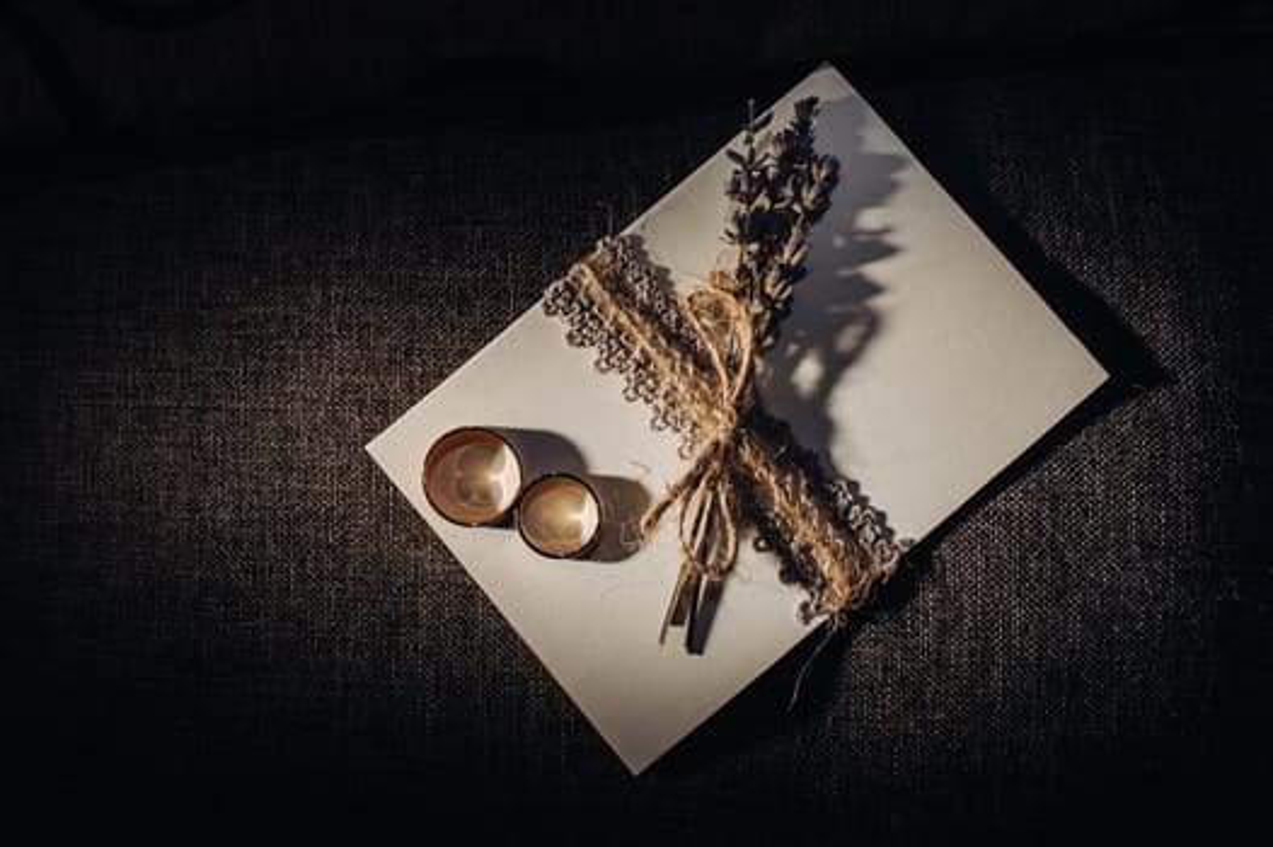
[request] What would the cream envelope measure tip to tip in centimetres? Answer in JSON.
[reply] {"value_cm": 13}
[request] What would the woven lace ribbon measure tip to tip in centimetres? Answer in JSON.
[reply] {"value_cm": 10}
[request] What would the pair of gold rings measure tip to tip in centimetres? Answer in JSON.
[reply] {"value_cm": 4}
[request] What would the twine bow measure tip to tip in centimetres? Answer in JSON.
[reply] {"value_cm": 6}
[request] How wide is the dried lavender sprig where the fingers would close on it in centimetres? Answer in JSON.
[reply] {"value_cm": 2}
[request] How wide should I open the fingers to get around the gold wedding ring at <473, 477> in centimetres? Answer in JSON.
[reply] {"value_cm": 2}
